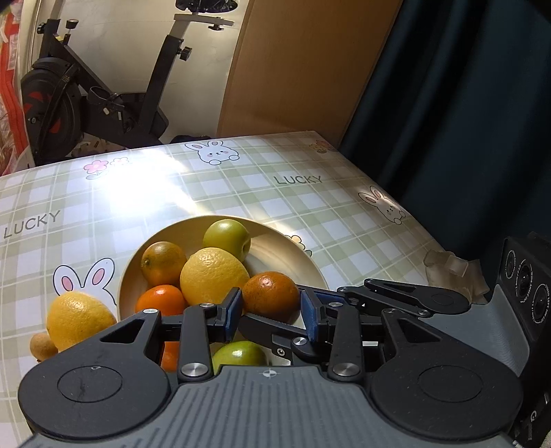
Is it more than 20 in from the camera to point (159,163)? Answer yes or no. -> No
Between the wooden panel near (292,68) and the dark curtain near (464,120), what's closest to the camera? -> The dark curtain
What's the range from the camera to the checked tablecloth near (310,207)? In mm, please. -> 368 mm
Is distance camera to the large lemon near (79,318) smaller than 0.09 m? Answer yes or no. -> No
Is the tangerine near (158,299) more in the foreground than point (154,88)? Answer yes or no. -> Yes
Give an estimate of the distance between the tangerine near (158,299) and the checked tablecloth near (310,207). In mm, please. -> 252 mm
